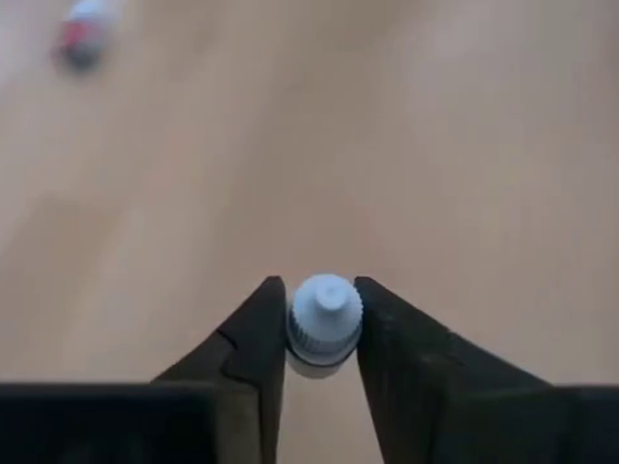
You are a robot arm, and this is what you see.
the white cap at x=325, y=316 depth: 8.3 cm
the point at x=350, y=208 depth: 21.1 cm
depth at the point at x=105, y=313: 18.0 cm
